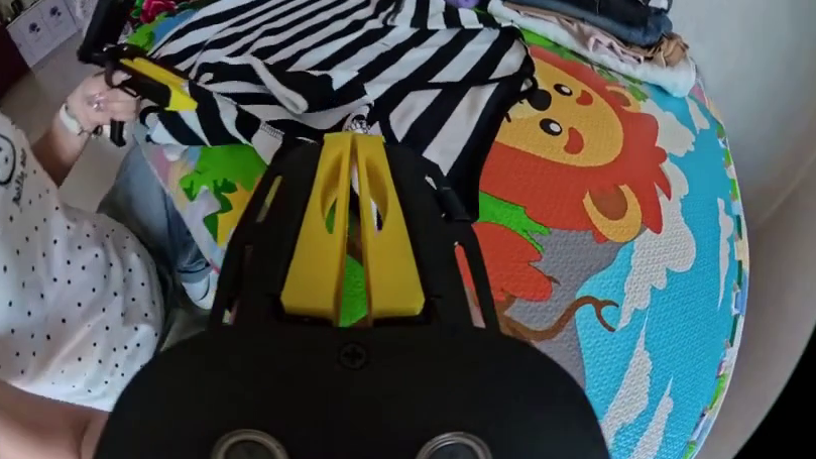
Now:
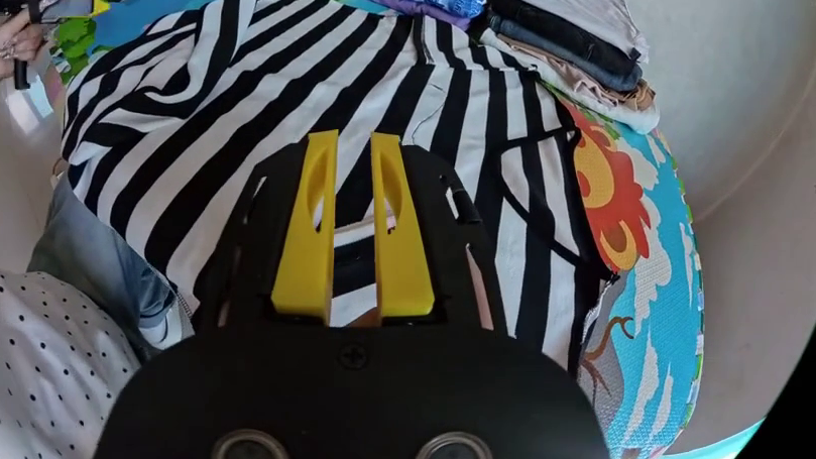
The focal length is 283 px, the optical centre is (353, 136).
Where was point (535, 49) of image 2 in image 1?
[543, 12]
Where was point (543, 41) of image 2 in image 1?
[549, 2]
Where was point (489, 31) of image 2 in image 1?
[496, 1]
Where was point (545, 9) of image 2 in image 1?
out of view
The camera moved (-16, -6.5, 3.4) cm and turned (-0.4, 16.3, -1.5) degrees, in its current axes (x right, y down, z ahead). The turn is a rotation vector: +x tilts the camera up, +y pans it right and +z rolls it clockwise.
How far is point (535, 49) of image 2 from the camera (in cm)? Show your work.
Same point in image 1: (543, 12)
Lens distortion: too large to triangulate
Depth ≈ 56.7 cm
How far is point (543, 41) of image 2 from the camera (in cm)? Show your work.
Same point in image 1: (549, 2)
Lens distortion: too large to triangulate
Depth ≈ 54.3 cm
